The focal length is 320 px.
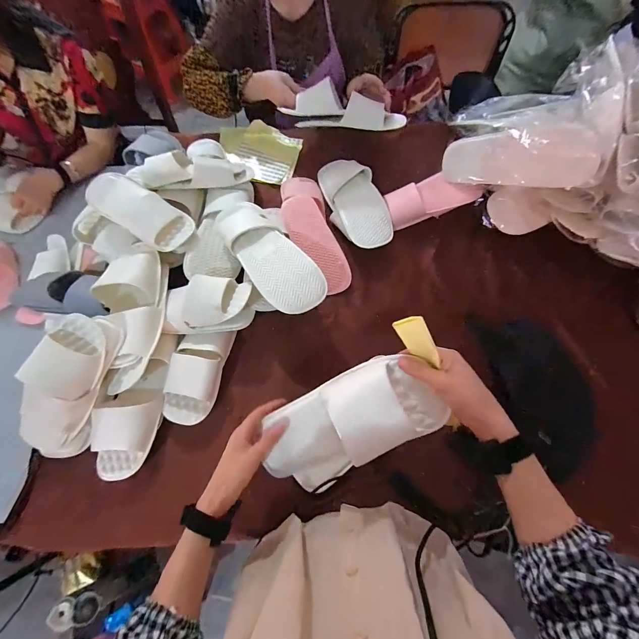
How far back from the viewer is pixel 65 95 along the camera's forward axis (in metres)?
0.90

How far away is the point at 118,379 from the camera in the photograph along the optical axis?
566 millimetres

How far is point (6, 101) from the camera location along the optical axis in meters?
0.90

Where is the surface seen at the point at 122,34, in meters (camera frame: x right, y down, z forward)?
(-0.715, -1.036, 1.154)

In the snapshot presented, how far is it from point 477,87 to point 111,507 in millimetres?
1738

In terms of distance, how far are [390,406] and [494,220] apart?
550mm

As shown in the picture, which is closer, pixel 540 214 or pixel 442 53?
pixel 540 214

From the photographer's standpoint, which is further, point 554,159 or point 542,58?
point 542,58

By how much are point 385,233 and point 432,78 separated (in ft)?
2.97

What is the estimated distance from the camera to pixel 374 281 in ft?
2.29

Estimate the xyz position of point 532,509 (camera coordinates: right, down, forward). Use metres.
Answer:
(0.215, 0.191, 0.320)

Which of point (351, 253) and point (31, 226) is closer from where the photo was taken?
point (351, 253)

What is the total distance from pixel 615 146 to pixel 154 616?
0.93 meters

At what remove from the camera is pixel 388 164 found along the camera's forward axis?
880mm

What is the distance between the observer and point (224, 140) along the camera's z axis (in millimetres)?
892

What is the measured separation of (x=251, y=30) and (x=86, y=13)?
0.69m

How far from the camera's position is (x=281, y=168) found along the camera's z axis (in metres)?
0.84

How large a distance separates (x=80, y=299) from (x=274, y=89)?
655 mm

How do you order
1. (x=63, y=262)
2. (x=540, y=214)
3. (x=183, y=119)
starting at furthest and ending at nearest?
(x=183, y=119) > (x=63, y=262) > (x=540, y=214)

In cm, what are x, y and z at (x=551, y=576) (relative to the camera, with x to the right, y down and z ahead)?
(20.8, 23.0, 28.5)

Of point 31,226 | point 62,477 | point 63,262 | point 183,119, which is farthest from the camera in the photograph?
point 183,119

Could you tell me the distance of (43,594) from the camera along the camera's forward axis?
1.18 metres

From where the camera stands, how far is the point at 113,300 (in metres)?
0.64
